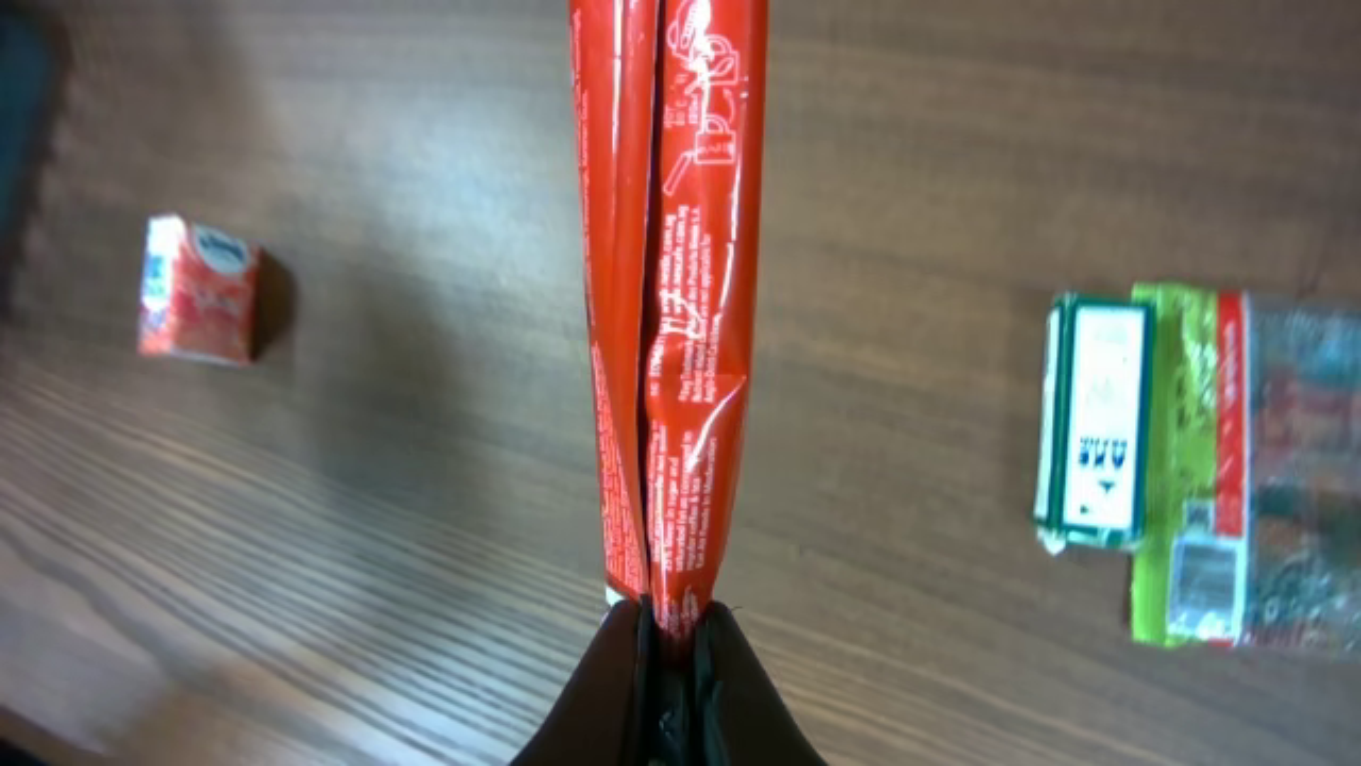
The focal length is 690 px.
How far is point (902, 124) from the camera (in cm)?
31.8
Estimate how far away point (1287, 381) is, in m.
0.250
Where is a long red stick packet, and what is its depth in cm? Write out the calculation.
Location: (673, 264)
Opposite edges: (590, 324), (751, 324)
Size in the image = 751 - 590 = 161 px
Actual size ≈ 2.0 cm
Depth = focal length * actual size / size in the image = 690 * 2.0 / 161 = 8.6 cm
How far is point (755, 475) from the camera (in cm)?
32.2
